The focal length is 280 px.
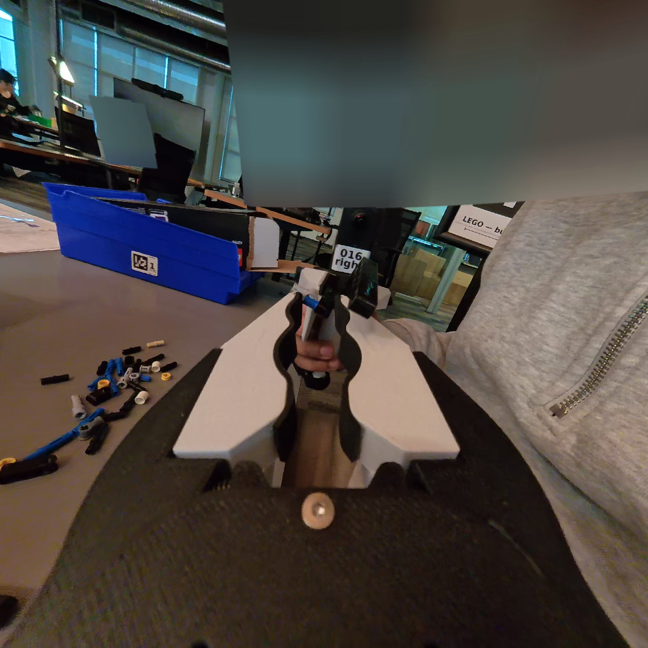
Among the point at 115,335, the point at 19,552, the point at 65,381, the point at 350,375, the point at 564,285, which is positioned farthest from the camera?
the point at 115,335

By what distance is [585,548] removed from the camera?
12.0cm

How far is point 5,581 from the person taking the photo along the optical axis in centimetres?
12.1

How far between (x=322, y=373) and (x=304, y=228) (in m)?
1.546

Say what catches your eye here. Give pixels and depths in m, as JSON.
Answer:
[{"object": "blue bin", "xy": [146, 248], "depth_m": 0.410}, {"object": "blue pin", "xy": [311, 303], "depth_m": 0.162}, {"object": "grey table", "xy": [99, 313], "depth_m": 0.320}]

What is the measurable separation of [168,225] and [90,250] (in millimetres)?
142

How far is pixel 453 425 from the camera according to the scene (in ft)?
0.231

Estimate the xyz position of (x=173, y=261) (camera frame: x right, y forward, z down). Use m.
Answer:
(-0.227, 0.415, -0.095)

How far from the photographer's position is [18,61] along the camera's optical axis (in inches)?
187.72

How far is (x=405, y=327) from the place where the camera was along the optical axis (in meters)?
0.342

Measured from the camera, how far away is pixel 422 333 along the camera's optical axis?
0.338 m

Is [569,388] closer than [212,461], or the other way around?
[212,461]

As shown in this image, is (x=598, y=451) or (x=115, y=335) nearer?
(x=598, y=451)

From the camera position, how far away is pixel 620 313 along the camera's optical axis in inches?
5.17

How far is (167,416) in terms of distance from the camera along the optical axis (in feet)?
0.234

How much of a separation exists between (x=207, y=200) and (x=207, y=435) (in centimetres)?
460.6

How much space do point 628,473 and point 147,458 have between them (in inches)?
6.12

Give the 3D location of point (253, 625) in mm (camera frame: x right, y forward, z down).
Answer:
(-10, 39, 42)
